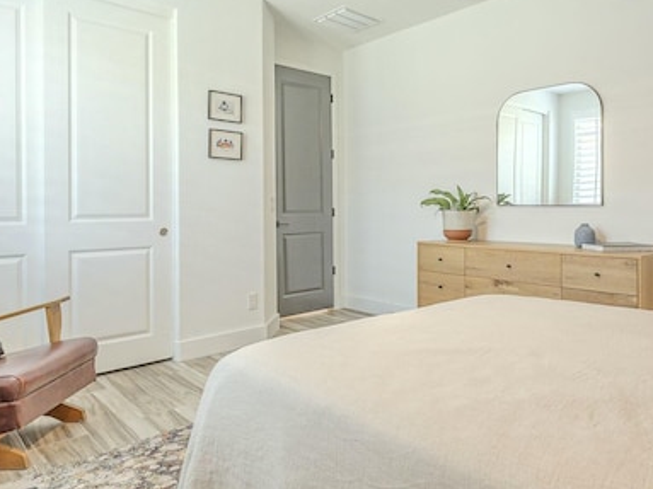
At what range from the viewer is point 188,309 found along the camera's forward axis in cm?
359

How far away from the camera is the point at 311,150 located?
4.75 meters

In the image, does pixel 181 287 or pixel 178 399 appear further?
pixel 181 287

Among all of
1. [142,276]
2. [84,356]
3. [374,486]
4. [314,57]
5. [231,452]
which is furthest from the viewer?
[314,57]

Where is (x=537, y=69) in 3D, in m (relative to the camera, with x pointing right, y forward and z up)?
(1.57, 3.34, 1.30)

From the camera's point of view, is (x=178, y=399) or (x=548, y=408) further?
(x=178, y=399)

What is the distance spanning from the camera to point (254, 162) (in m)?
3.82

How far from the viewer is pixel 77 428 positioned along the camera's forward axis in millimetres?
2522

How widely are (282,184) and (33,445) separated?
2.78 meters

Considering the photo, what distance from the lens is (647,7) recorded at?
2.74 meters

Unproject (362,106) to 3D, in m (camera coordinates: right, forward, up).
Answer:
(0.38, 4.77, 1.40)

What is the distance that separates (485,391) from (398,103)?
3750mm

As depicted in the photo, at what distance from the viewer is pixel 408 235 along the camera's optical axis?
4.40 meters

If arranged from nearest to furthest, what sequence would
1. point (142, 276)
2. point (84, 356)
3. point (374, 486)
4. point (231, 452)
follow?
point (374, 486) → point (231, 452) → point (84, 356) → point (142, 276)

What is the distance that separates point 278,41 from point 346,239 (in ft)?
6.64

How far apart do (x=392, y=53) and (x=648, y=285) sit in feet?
9.88

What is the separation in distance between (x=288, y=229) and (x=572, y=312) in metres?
3.14

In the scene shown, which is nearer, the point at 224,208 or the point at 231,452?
the point at 231,452

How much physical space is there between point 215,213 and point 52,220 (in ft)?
3.28

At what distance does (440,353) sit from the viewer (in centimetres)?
135

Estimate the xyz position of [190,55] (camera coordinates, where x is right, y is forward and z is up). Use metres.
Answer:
(-0.94, 3.47, 1.34)

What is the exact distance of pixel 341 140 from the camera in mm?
4960

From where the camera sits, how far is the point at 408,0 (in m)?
3.66
